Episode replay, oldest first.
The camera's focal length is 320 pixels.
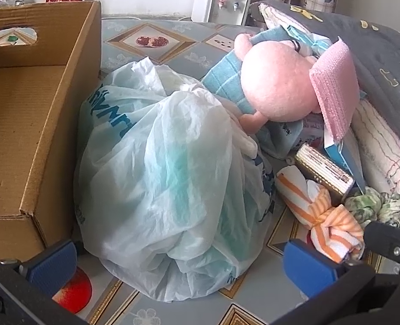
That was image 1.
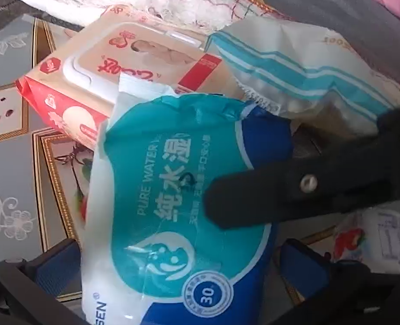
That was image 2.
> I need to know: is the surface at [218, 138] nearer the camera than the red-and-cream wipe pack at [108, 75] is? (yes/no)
Yes
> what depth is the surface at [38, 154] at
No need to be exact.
Approximately 215 mm
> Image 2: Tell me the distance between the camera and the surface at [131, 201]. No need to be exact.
Approximately 123 mm
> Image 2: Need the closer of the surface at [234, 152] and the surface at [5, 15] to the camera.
The surface at [234, 152]
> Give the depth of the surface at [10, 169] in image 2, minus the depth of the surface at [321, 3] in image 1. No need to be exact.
-1474 mm
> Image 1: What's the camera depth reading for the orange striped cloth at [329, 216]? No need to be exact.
Approximately 302 mm
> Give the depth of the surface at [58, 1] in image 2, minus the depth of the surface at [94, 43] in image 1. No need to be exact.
-125 mm
